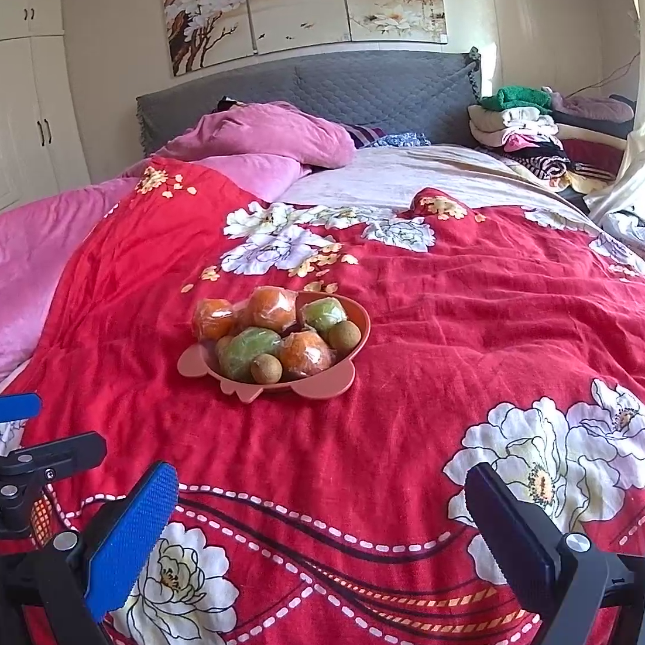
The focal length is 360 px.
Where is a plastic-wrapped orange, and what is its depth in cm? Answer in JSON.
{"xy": [306, 354], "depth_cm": 26.3}
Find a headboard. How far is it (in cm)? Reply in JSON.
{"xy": [398, 90], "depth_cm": 154.8}
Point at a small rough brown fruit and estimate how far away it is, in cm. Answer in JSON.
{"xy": [264, 367], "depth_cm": 26.1}
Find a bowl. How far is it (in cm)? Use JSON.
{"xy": [199, 362], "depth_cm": 29.7}
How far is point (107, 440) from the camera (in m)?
0.250
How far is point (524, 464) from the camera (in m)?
0.180
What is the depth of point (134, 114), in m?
1.851
